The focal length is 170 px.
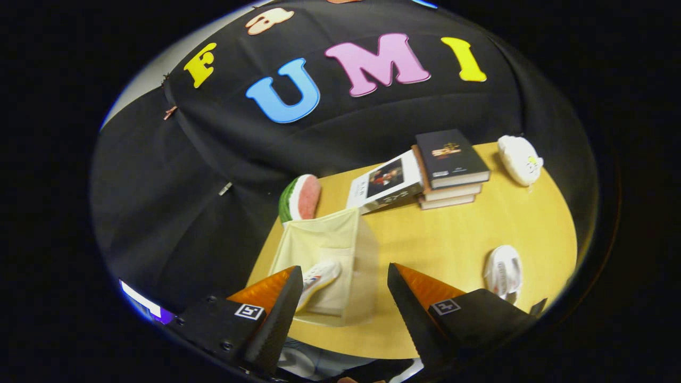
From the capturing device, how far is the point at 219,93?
0.55 meters

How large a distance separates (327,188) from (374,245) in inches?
17.45

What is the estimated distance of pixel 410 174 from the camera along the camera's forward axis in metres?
0.45

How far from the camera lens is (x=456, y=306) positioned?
6.0 cm

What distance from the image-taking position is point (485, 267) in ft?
0.89

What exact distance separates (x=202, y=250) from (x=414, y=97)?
131.9 cm

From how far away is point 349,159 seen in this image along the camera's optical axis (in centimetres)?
83.4

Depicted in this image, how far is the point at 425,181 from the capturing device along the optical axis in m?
0.44

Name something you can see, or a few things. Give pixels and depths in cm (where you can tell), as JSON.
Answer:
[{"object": "white plush toy", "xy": [520, 159]}, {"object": "white-covered book", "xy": [384, 183], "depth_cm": 50.7}, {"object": "round pale-wood table", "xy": [452, 234], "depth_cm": 38.0}]

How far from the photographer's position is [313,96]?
60.8 centimetres

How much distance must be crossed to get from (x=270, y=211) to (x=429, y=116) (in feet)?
3.56

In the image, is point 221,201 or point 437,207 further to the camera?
point 221,201

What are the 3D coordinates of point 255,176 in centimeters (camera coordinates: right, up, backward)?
(-53.6, 15.0, -93.4)

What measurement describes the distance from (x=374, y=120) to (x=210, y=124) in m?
0.89

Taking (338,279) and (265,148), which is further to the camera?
(265,148)

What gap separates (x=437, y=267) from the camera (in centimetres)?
34.0

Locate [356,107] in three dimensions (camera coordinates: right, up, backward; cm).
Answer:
(4.5, 43.4, -63.7)

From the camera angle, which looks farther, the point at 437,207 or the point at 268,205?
the point at 268,205
